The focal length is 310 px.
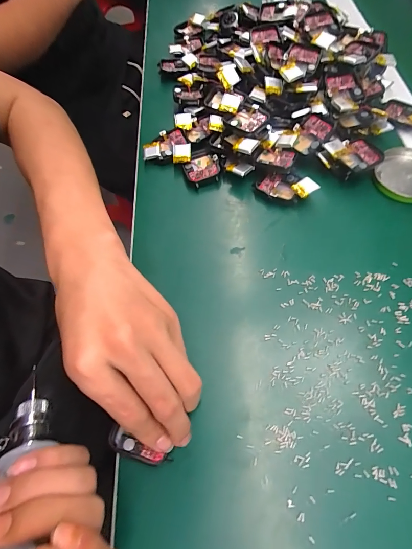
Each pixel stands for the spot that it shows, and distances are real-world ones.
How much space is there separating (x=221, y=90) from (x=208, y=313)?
0.846 feet

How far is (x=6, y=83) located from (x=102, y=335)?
0.914ft

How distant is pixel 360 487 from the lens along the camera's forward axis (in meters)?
0.20

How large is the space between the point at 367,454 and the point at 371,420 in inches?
0.86

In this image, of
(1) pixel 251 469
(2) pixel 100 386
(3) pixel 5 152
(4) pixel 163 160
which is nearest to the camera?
(2) pixel 100 386

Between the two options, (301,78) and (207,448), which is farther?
(301,78)

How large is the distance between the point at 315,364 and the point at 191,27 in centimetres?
50.6

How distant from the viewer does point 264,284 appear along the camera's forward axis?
10.56 inches

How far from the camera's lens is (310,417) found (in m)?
0.22

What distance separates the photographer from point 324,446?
0.21 m

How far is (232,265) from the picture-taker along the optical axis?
10.94 inches

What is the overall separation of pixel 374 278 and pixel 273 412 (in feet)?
0.46

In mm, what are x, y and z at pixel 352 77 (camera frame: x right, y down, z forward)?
(154, -208, 309)

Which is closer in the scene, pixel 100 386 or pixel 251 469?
pixel 100 386

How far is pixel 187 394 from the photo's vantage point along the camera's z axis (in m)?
0.19

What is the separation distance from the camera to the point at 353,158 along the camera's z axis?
296 millimetres

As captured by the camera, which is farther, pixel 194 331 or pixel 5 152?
pixel 5 152

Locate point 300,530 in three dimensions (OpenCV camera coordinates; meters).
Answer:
(0.058, 0.157, 0.193)

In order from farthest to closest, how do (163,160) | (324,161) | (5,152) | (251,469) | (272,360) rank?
1. (5,152)
2. (163,160)
3. (324,161)
4. (272,360)
5. (251,469)

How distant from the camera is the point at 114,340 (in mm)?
171

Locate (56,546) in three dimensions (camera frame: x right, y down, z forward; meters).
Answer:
(-0.066, 0.120, 0.142)

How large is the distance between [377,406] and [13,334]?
388mm

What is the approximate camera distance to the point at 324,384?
228 mm
